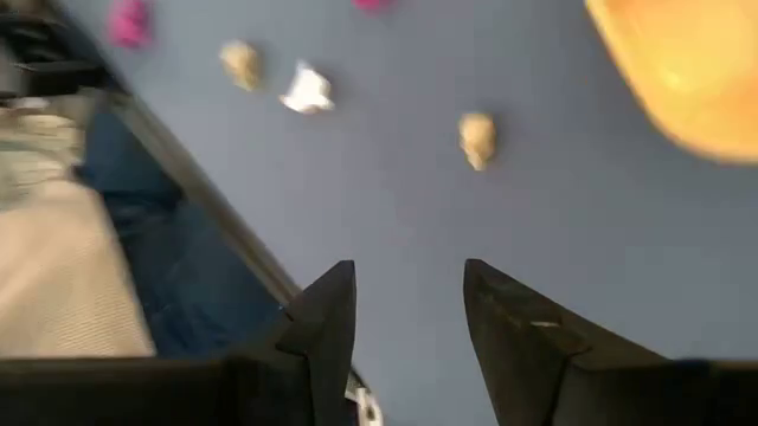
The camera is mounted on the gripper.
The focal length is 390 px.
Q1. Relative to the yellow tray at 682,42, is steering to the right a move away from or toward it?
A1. Toward

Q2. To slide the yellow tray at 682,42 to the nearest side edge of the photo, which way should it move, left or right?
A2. Right

